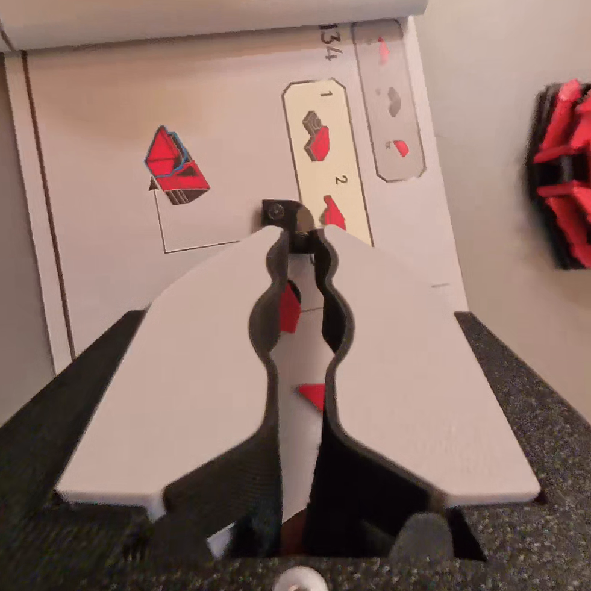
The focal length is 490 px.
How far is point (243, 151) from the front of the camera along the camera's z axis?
14.9 centimetres

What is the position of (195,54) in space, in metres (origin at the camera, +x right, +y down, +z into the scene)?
(-0.030, -0.075, 0.147)

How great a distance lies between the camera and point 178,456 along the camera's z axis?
2.77 inches

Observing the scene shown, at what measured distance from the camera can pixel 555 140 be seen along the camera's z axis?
0.153 m

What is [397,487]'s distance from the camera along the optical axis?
0.223 feet

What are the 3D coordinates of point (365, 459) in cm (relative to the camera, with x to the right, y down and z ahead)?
(1.0, 2.3, 7.0)

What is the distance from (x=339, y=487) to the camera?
7.8 centimetres

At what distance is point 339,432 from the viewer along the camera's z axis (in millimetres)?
73

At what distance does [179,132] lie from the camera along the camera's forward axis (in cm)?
14.6

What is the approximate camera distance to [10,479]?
68 millimetres

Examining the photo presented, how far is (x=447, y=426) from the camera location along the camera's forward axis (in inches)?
2.90
